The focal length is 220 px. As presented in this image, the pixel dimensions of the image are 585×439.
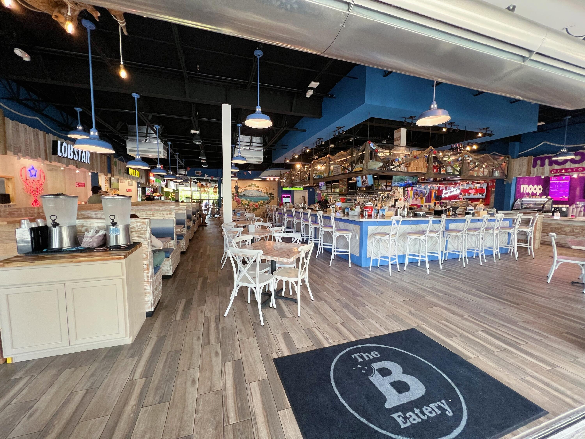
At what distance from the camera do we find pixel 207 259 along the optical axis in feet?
18.9

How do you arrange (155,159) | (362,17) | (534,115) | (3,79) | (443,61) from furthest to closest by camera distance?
(155,159) → (534,115) → (3,79) → (443,61) → (362,17)

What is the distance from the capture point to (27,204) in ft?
19.3

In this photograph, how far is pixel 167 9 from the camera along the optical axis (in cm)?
172

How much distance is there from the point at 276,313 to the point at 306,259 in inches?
34.2

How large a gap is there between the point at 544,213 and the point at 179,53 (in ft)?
40.9

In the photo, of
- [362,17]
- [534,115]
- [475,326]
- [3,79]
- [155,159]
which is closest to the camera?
[362,17]

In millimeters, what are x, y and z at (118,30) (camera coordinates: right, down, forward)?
(-3008, -3270, 3855)

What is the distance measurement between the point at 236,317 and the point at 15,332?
80.1 inches

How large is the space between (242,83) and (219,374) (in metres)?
6.10

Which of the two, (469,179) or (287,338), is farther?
(469,179)

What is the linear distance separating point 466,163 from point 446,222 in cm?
311

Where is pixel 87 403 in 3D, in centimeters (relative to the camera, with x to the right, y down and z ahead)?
(-154, 138, 167)

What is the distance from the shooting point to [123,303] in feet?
7.47

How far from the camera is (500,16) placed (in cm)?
210

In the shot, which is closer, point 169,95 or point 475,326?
point 475,326

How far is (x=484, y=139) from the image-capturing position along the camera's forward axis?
7.98m

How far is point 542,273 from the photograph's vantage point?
4.95m

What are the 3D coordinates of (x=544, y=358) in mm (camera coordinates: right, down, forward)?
(2529, 1396, 2242)

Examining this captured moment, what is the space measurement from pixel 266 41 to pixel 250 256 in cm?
223

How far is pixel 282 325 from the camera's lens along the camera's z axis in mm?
2803

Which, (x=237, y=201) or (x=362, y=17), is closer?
(x=362, y=17)

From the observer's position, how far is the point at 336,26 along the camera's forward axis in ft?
6.25
